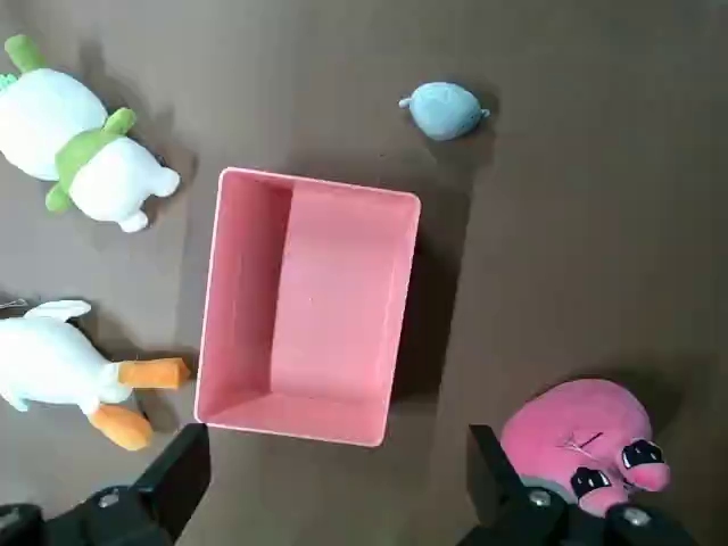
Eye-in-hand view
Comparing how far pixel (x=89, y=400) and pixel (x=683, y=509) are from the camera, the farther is pixel (x=683, y=509).
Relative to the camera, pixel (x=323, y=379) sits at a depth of 64.3 cm.
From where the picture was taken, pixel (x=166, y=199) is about 61.6 cm away.
